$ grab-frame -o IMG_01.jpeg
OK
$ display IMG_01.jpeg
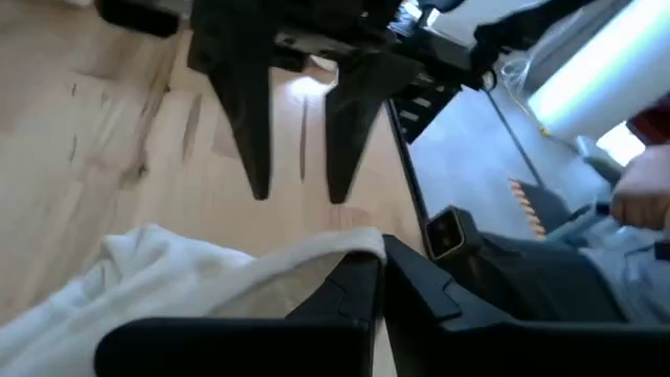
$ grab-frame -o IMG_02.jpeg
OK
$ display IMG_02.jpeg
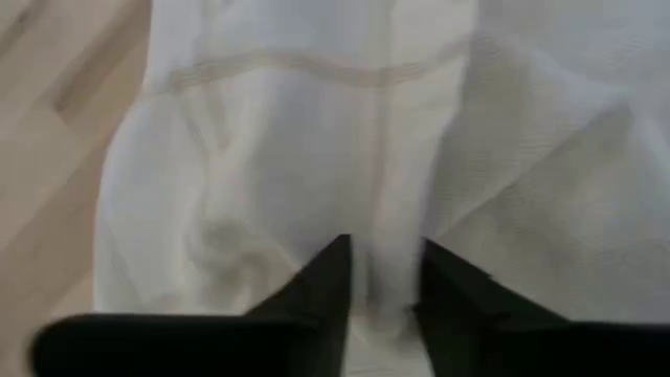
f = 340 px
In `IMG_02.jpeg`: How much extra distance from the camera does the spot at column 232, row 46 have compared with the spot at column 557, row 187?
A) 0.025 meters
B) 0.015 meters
A
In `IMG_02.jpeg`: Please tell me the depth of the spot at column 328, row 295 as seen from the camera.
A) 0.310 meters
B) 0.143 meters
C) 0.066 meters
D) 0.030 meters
C
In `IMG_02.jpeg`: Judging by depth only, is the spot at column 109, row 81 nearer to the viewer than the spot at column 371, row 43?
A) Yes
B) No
B
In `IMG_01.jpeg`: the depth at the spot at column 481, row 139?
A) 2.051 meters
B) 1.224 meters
A
